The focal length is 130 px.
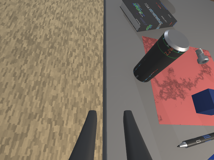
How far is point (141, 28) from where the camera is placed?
0.416m

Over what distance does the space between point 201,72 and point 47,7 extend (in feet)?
4.505

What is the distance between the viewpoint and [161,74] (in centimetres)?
36.6

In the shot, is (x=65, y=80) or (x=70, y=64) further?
(x=70, y=64)

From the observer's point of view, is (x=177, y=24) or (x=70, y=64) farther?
(x=70, y=64)

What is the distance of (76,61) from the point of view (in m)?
1.043

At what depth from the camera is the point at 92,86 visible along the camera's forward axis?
0.979 metres

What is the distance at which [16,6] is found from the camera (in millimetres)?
1128

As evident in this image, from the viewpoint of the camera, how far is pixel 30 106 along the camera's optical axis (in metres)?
0.797

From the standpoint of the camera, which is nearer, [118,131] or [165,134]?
[118,131]

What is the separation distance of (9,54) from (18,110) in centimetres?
42.5

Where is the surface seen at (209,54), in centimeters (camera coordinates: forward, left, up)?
(48.3, -38.7, 9.8)

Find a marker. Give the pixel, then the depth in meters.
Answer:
[197,140], 0.284 meters

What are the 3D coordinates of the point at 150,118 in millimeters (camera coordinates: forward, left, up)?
(293, -99, -89)

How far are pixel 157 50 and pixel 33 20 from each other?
4.017 feet

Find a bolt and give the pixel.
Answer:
(201, 57)

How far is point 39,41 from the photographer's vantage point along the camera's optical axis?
1028 millimetres

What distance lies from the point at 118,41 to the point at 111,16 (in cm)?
10.6

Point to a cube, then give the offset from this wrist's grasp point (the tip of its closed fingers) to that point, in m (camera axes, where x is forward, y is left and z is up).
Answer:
(204,102), offset (0.206, -0.243, -0.024)

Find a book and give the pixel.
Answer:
(147, 14)

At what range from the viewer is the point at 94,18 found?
134.2 centimetres

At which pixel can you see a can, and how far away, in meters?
[161,55], 0.244 meters
